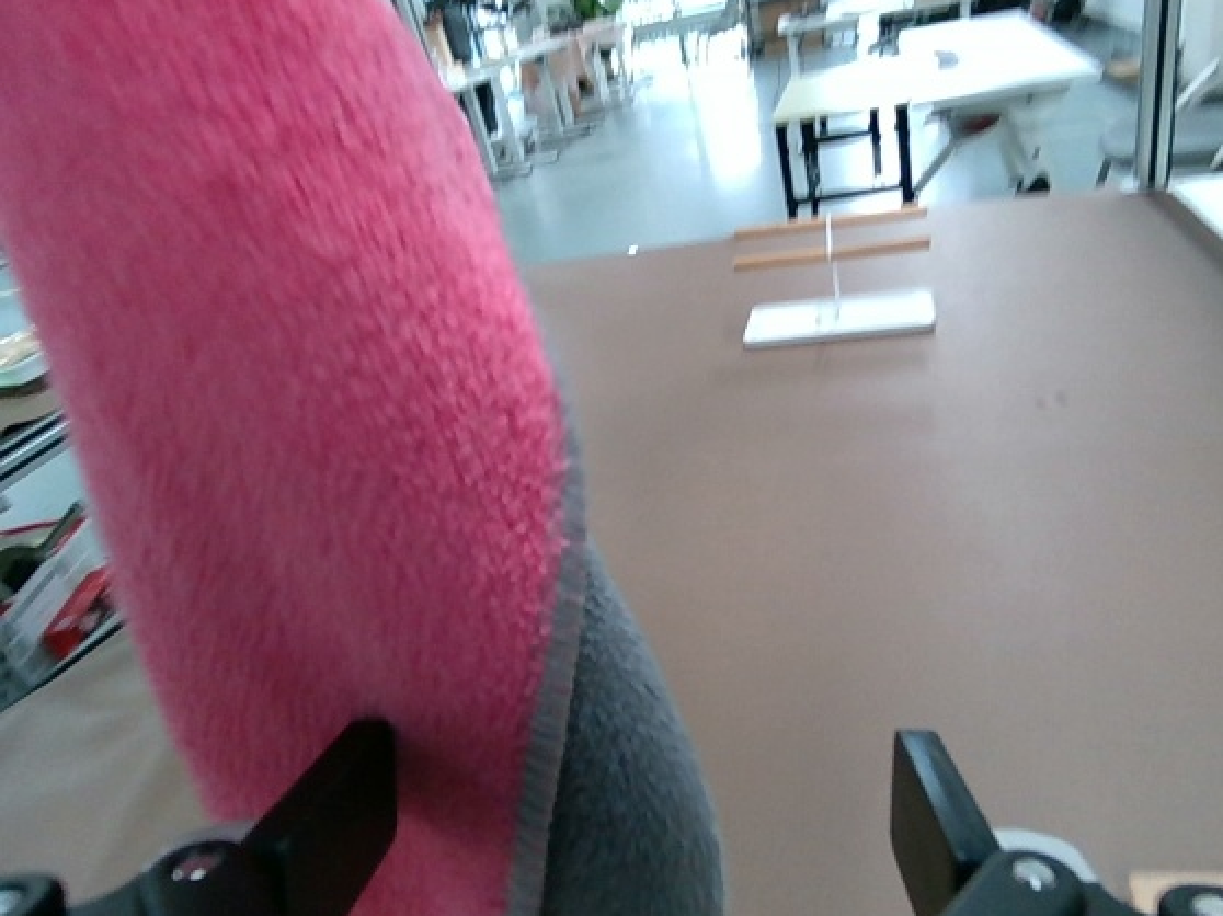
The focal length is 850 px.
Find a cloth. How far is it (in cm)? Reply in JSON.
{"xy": [288, 391], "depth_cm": 12.8}
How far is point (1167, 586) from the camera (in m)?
0.594
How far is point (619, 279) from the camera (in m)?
1.394
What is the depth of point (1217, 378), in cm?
81.0
